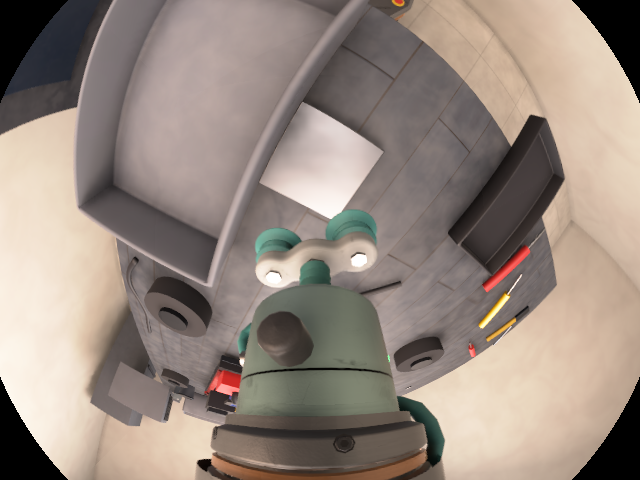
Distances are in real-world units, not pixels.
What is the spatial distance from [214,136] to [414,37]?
294mm

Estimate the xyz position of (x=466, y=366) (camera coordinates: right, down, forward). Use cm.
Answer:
(185.6, 160.3, 185.7)

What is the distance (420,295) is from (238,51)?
541 mm

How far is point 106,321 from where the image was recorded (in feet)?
3.894

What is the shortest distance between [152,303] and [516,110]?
6.279ft

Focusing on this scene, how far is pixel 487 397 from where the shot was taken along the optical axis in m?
1.362

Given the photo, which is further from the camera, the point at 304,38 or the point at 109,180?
the point at 109,180

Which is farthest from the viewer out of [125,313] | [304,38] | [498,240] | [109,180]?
[125,313]

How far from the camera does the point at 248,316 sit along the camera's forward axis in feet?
1.462

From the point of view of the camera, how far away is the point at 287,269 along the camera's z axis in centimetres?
11.4

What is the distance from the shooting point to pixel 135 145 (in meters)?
0.212

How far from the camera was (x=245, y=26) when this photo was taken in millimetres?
145

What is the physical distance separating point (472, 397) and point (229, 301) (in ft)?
9.547

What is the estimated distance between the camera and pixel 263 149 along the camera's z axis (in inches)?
6.25

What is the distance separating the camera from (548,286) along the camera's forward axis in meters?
0.501

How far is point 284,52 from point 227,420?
297 millimetres

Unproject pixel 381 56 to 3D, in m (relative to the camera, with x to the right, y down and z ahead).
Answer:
(0.075, -0.225, 0.180)

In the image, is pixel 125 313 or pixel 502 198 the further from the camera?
pixel 125 313

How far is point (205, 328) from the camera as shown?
1.306 ft

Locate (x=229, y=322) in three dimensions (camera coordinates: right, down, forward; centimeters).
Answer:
(-22.6, 20.6, 46.3)

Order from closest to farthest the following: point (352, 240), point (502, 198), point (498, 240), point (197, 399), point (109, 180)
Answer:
point (352, 240)
point (109, 180)
point (502, 198)
point (498, 240)
point (197, 399)

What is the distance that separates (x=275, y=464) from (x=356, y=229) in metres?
0.106

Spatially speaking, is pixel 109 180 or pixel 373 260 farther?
pixel 109 180
